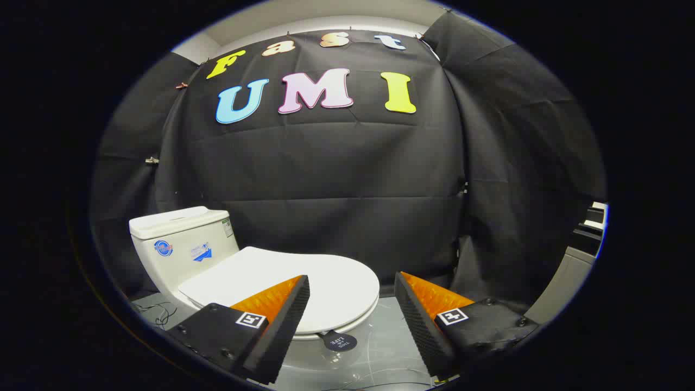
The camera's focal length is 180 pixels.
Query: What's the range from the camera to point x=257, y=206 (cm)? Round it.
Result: Maybe 70 centimeters.
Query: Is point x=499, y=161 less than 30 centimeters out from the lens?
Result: nope
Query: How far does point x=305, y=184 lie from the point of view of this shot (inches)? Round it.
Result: About 28 inches.
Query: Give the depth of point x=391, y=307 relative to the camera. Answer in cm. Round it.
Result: 55 centimeters, roughly.
